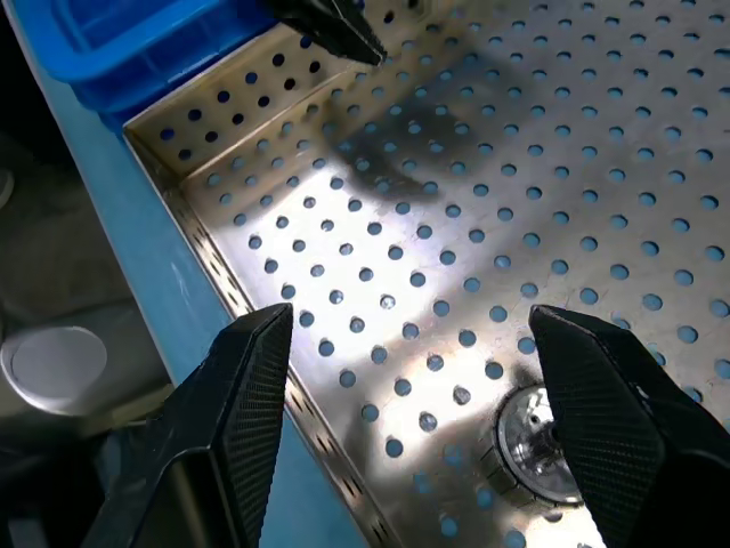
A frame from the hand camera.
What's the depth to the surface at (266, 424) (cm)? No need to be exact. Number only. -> 8
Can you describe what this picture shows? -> Black gripper fingers are held over a perforated metal tray on a blue surface, with a round metal part near the right finger and a blue plastic container at the top left.
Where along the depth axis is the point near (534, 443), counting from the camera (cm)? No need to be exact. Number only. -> 13
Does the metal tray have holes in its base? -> Yes, its base is covered in round holes.
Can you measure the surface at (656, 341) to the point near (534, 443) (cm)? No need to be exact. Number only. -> 6
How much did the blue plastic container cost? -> The photo doesn't show what it cost.
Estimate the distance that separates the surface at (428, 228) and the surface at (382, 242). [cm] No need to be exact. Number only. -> 2
